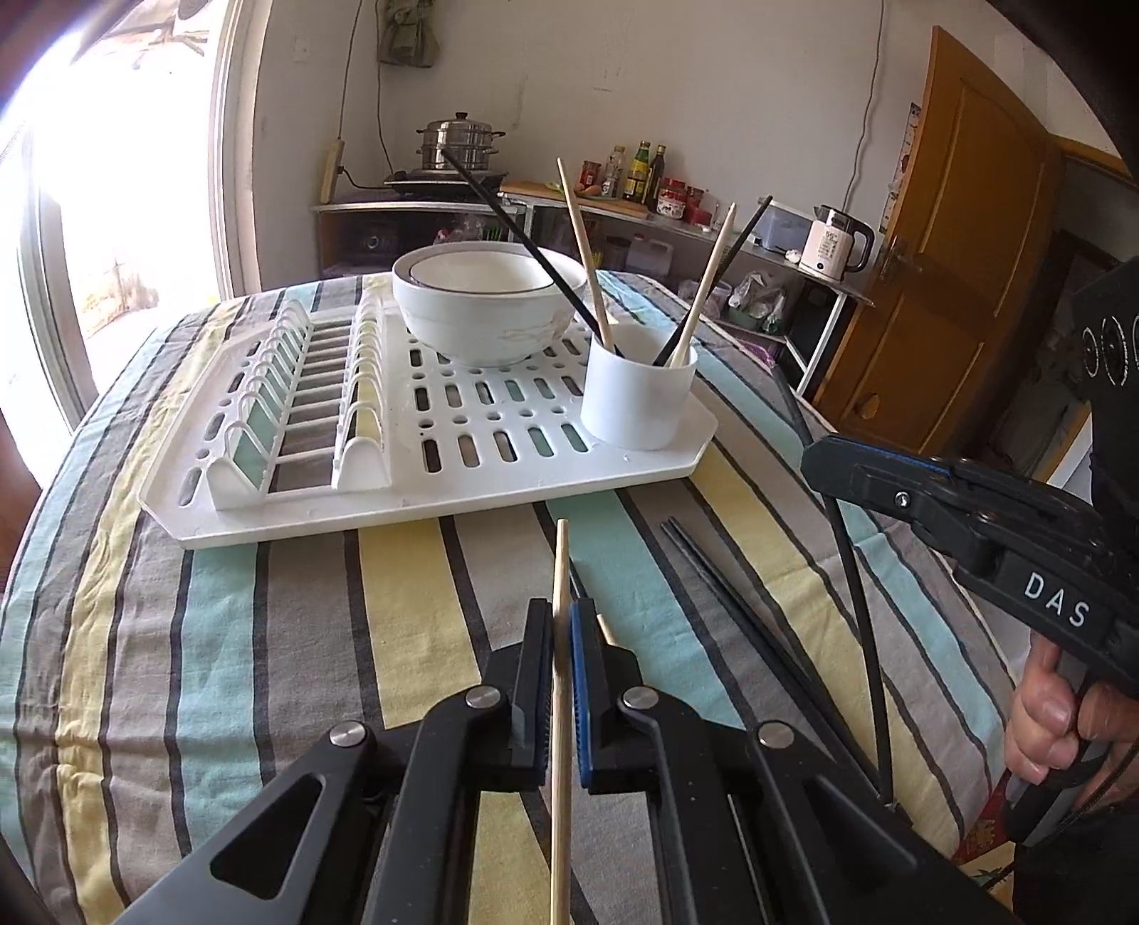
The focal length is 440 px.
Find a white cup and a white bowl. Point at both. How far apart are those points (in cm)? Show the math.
White cup: pixel (634, 399), depth ≈ 25.2 cm
White bowl: pixel (480, 303), depth ≈ 26.2 cm
Difference in the image plane ≈ 11.8 cm
Depth difference = 26.2 − 25.2 = 1.0 cm
Distance = √(difference in the image plane² + depth difference²) = √(11.8² + 1.0²) = 11.8 cm
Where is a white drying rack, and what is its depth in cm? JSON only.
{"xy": [322, 422], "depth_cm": 25.8}
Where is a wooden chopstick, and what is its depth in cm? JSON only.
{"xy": [571, 201], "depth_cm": 22.5}
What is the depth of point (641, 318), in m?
0.482
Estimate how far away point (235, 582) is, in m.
0.175
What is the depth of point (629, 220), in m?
1.048
